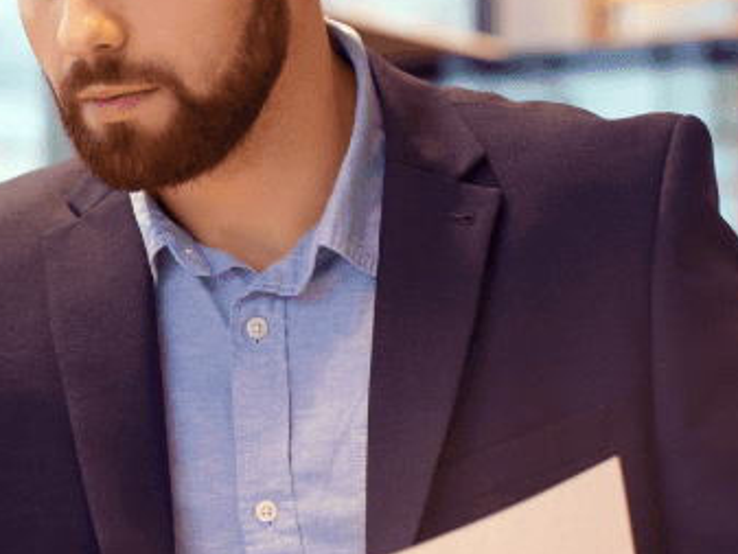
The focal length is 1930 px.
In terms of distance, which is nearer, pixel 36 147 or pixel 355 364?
pixel 355 364

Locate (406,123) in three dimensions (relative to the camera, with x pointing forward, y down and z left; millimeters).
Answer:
(1640, -129, -31)

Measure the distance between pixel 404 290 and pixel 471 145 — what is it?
0.16 m

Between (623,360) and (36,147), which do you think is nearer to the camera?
(623,360)

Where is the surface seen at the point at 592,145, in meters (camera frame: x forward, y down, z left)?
(1.61, -0.11, -0.18)

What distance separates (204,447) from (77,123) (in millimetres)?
289

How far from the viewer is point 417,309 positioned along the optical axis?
1517 mm

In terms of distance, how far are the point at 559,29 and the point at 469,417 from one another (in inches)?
235

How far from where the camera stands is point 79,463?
154 cm

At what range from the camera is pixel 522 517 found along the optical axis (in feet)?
3.14

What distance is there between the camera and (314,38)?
1694 mm

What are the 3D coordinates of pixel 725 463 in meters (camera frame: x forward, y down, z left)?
(1.44, 0.14, -0.26)

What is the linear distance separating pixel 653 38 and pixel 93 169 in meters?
5.38

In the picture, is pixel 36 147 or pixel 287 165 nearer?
pixel 287 165

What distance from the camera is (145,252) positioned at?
1.60 meters

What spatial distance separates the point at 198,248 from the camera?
161cm

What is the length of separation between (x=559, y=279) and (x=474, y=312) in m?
0.08

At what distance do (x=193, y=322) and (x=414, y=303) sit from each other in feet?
0.65

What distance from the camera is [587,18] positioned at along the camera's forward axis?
7.15m

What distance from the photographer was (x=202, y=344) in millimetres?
1592

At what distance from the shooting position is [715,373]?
1500 mm
